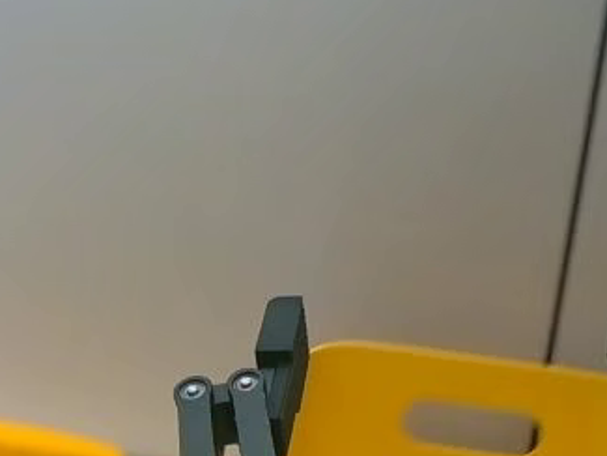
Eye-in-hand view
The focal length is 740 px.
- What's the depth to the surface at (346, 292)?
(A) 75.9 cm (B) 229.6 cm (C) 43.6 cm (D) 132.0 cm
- (C)
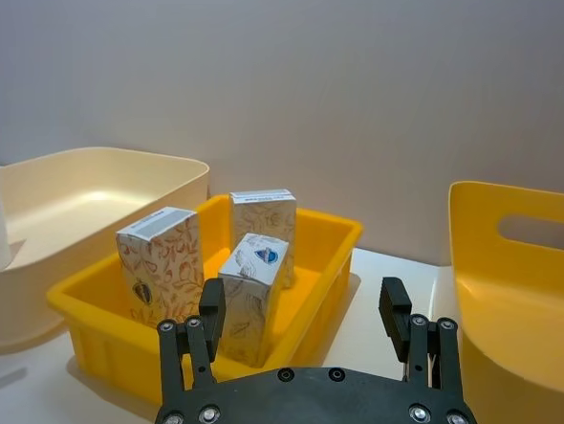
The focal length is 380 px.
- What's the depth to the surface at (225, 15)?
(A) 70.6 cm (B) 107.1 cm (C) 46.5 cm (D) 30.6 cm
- (C)
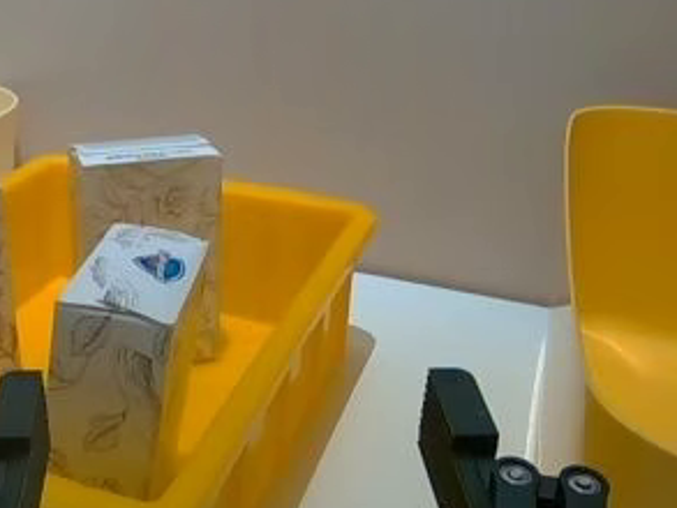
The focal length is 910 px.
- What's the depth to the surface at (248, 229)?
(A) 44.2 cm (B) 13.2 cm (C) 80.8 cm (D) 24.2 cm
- (A)
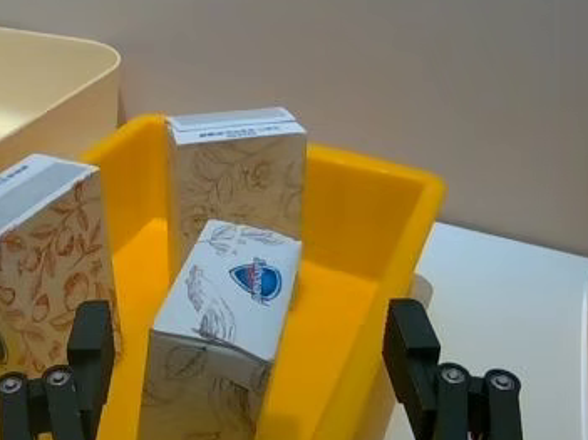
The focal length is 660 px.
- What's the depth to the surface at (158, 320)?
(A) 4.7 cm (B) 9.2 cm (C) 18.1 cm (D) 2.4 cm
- (C)
